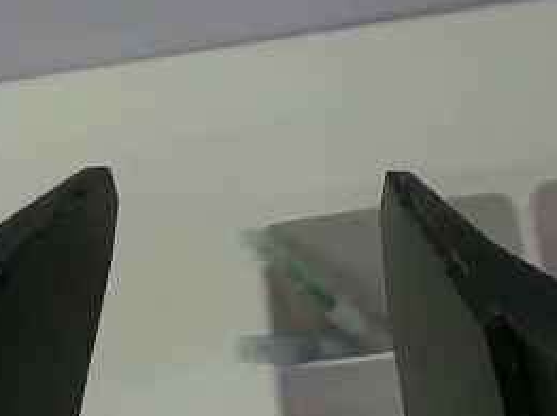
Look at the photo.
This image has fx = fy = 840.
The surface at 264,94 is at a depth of 0.503 m.
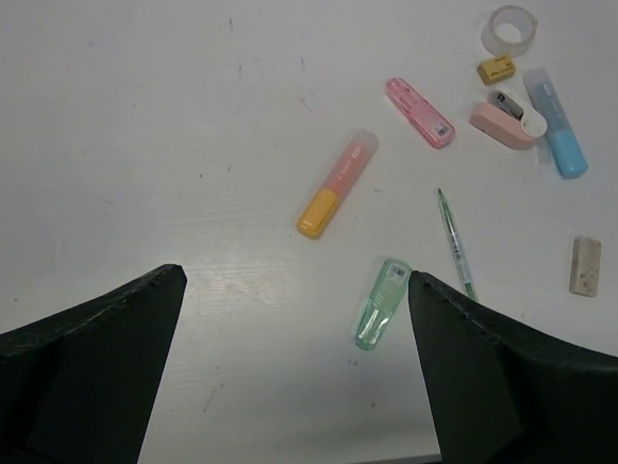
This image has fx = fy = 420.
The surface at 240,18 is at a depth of 0.432 m.
